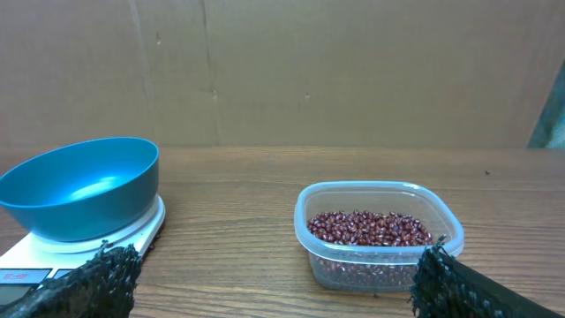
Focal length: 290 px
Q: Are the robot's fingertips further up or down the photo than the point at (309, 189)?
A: down
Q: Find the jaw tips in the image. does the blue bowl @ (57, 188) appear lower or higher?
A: higher
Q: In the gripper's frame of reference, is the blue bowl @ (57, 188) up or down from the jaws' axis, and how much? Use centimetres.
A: 12.3 cm down
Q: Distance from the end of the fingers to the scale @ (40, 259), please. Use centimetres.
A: around 35.3 cm
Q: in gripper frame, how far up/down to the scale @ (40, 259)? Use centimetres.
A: 16.2 cm down
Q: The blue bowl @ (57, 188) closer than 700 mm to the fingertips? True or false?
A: true
